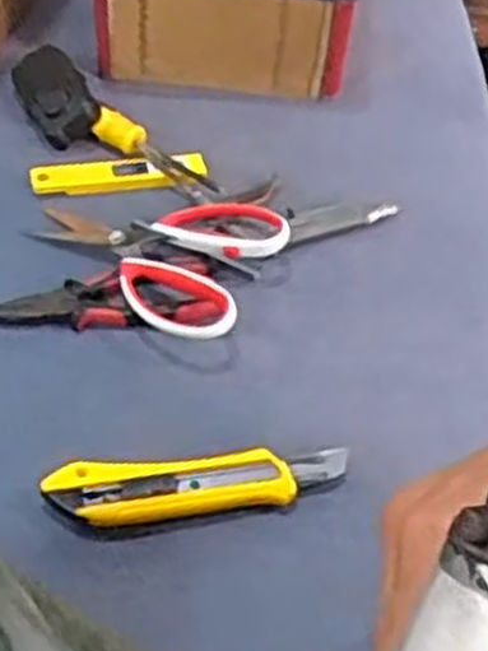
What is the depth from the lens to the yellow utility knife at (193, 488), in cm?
57.5
